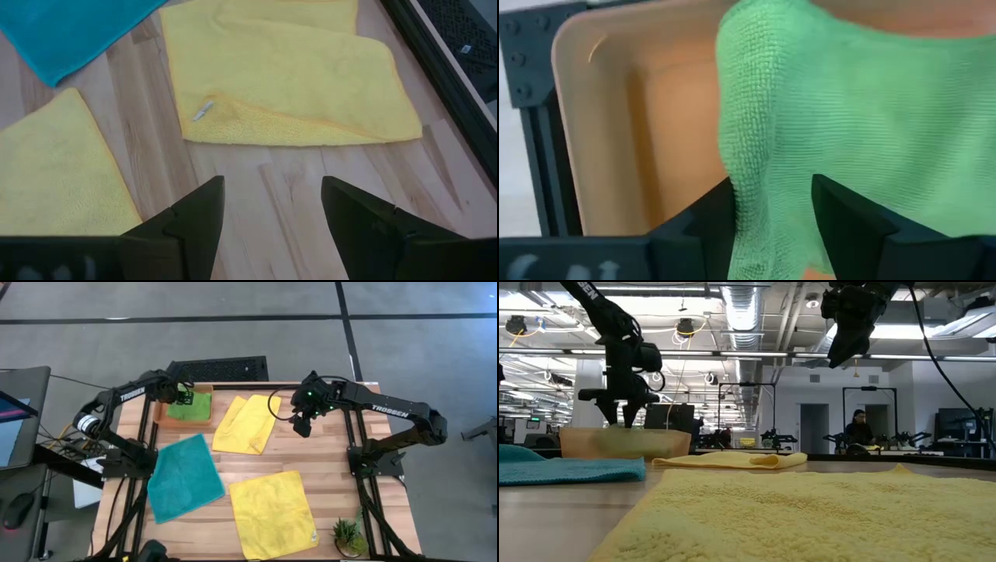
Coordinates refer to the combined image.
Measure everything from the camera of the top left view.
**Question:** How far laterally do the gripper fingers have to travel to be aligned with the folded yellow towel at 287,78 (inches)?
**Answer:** With respect to the gripper tips, the lateral displacement of the folded yellow towel at 287,78 is 1.6 in to the right.

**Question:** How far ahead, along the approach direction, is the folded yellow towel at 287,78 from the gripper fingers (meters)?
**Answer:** The remaining forward travel before the fingers are even with the folded yellow towel at 287,78 is 0.252 m.

